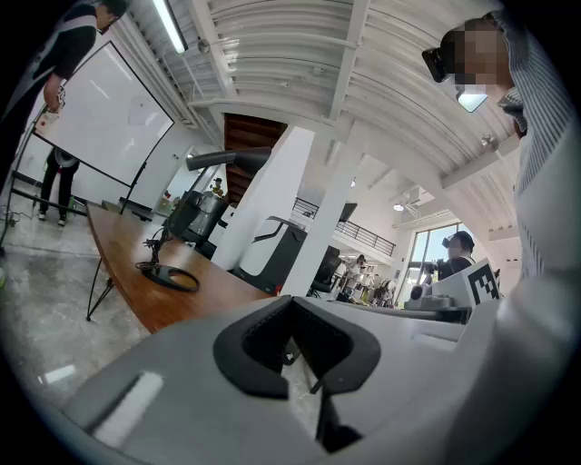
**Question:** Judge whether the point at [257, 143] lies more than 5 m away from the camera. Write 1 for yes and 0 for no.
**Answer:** 0

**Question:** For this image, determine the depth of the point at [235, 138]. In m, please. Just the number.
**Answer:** 2.42

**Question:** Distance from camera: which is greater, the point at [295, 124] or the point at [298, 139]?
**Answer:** point at [298, 139]

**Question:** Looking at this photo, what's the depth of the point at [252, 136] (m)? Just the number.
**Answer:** 2.31

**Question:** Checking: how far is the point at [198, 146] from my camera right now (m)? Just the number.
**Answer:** 3.15

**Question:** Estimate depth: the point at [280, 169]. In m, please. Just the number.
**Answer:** 2.04

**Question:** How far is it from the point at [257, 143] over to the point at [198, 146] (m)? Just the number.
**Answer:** 2.24

